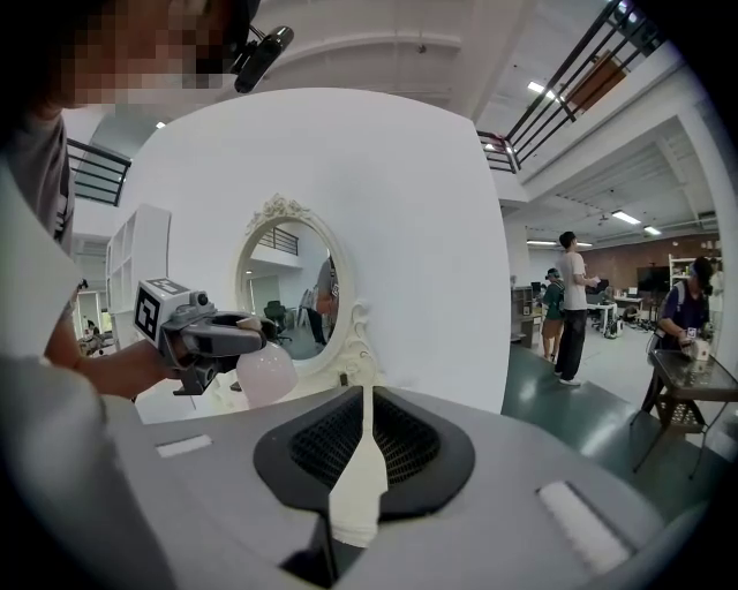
> How far away does the point at (404,310) sit from the point where this was shot? Reply in plain English.
Roughly 62.4 centimetres.
> In this picture, how far from the camera is the bottle at (268,372)? Reply in plain English.
18.3 centimetres.
> Does the point at (466,402) appear closer to the camera than the point at (516,398) in this picture?
Yes
> Between the point at (516,398) and the point at (466,402), what's the distance? Reply in plain English.
Around 152.5 centimetres.
> what's the real distance the bottle at (268,372) to the point at (412,156)
Reply in plain English.
81.3 centimetres
> Tell me the distance between the camera and the point at (272,302). Reply in plain English.
It's 69.0 centimetres away.
